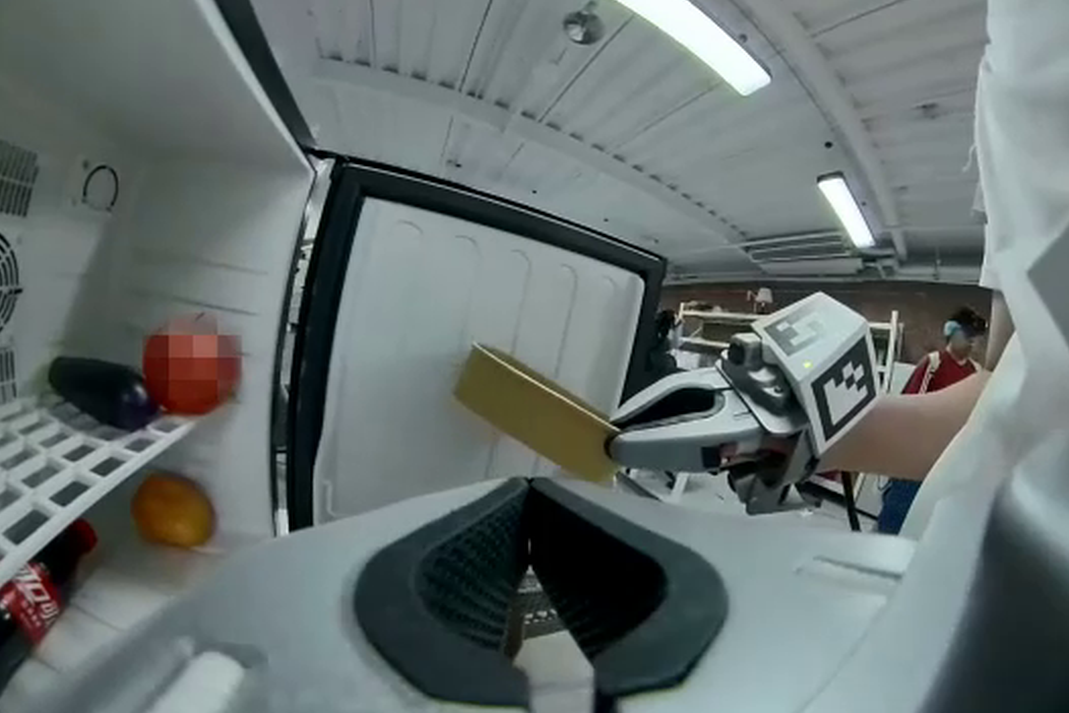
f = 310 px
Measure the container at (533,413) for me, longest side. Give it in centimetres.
I'd say 12.4 centimetres.
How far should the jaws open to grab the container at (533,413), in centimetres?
Just about 4.9 centimetres.
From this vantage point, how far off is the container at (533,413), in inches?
About 8.6 inches.
